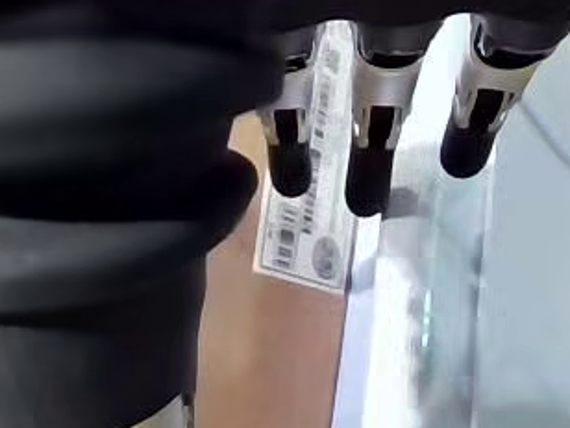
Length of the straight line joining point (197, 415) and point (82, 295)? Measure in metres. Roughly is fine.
Going straight from point (197, 415) to point (82, 295) covers 0.14 metres.
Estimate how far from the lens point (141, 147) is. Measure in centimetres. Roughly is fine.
Point (141, 147) lies at roughly 5 centimetres from the camera.
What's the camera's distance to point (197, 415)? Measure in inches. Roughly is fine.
Relative to the camera, point (197, 415) sits at a depth of 7 inches.
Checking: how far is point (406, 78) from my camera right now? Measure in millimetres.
Relative to the camera, point (406, 78) sits at a depth of 130 millimetres.
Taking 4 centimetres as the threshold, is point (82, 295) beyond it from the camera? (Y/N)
Y
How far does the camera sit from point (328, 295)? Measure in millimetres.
Along the camera's viewing axis, point (328, 295) is 232 millimetres out.
